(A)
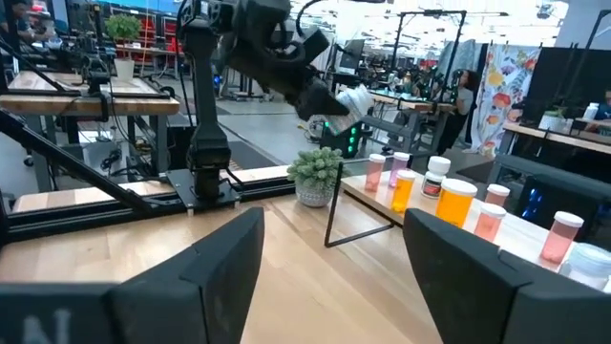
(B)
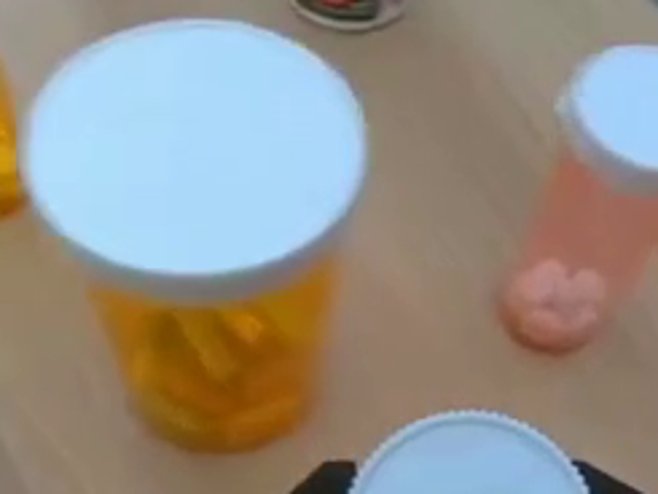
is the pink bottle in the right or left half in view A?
right
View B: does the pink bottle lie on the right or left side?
right
